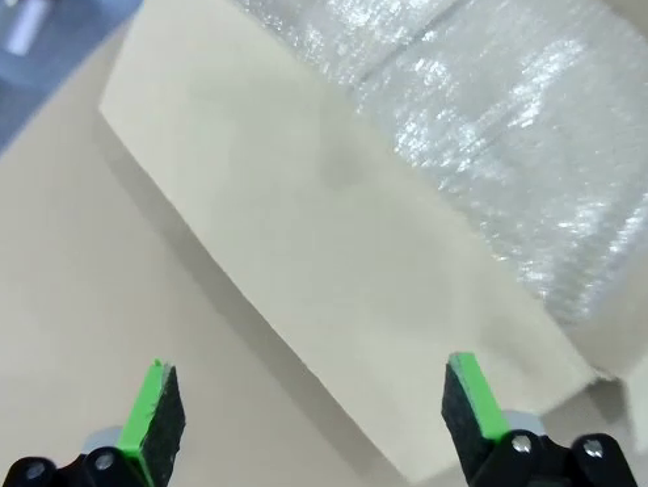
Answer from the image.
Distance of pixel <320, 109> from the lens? About 22.7 centimetres.
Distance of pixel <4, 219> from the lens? About 35.2 centimetres.
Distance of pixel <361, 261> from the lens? About 24.0 centimetres.
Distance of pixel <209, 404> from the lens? About 31.7 centimetres.
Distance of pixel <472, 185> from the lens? About 30.4 centimetres.
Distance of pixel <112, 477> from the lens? About 9.1 centimetres.
